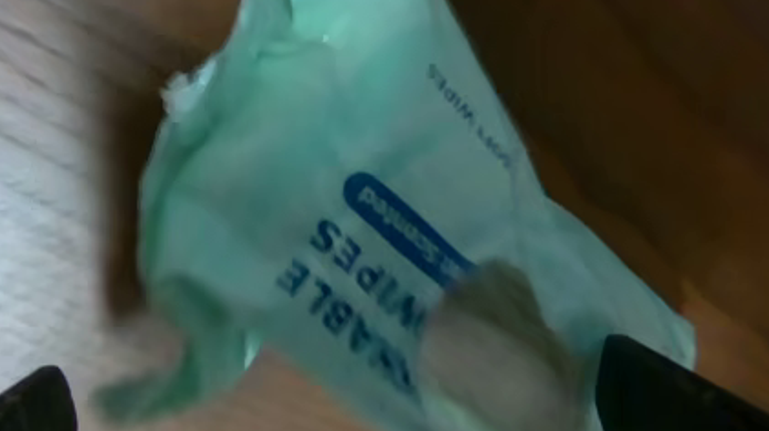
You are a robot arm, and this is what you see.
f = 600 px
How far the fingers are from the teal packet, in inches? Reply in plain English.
1.5 inches in a straight line.
